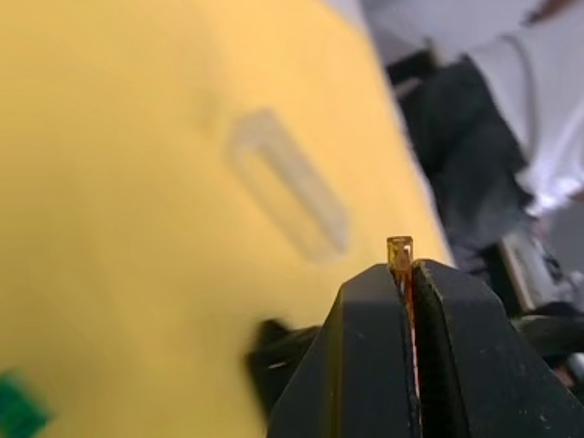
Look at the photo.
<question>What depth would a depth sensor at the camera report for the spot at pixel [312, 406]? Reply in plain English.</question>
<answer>Relative to the camera, the spot at pixel [312, 406] sits at a depth of 6.6 centimeters.</answer>
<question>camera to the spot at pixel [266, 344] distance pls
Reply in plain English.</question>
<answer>The spot at pixel [266, 344] is at a depth of 27.2 centimeters.</answer>
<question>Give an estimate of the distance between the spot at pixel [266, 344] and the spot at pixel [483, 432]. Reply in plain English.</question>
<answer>The 3D distance between the spot at pixel [266, 344] and the spot at pixel [483, 432] comes to 21.7 centimeters.</answer>
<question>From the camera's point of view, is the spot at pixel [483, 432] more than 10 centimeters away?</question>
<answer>No</answer>
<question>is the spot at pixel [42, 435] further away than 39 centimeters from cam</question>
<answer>No</answer>
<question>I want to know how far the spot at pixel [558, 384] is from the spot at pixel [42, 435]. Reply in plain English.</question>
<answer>The actual distance between the spot at pixel [558, 384] and the spot at pixel [42, 435] is close to 15.1 centimeters.</answer>
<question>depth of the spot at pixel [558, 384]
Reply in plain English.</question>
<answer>Looking through the camera, the spot at pixel [558, 384] is about 6.5 centimeters away.</answer>
